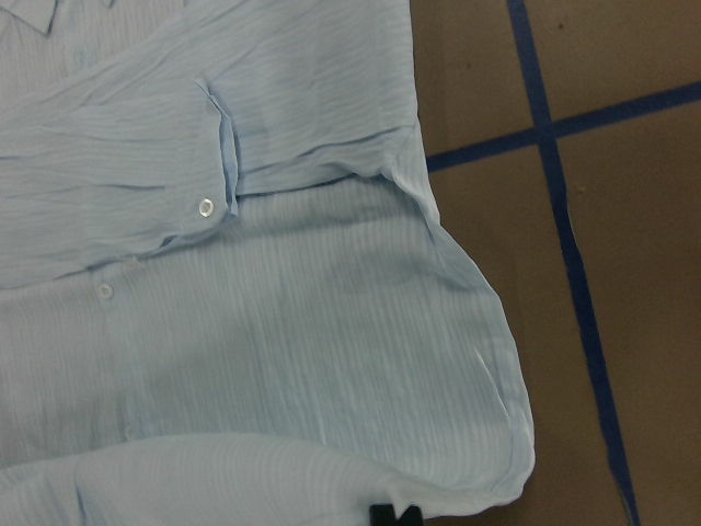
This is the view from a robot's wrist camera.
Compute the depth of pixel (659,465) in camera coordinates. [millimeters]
275
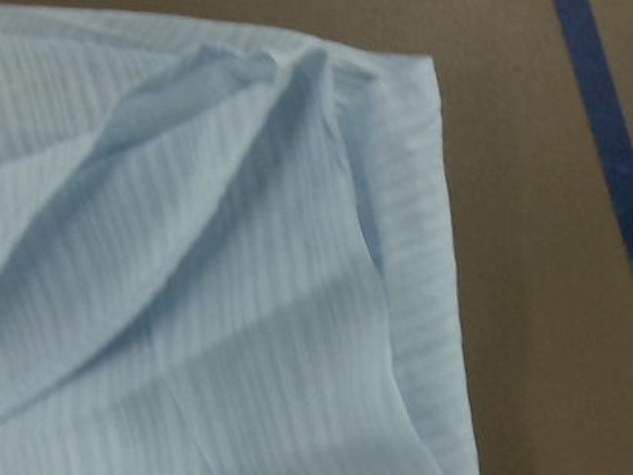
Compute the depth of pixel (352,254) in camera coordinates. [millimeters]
208
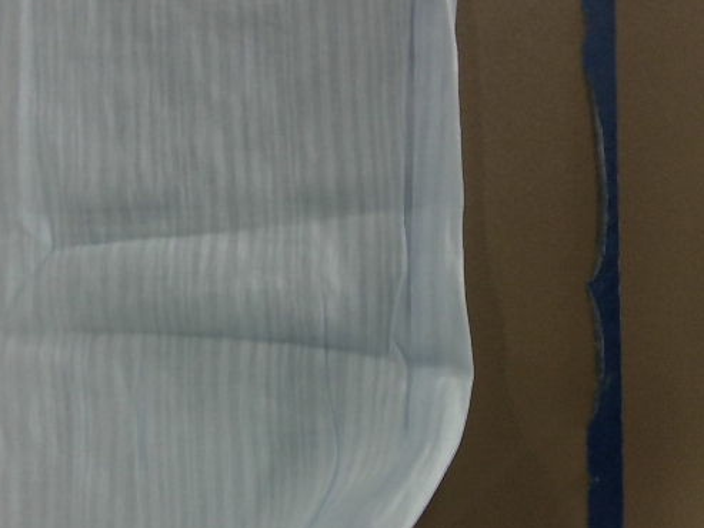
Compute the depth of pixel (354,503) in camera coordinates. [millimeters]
187
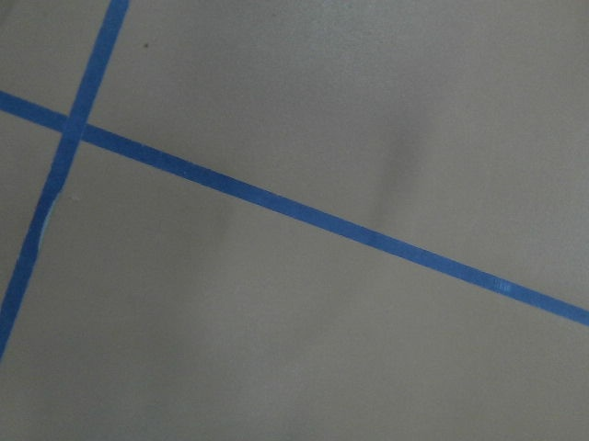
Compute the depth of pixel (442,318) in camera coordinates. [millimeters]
280
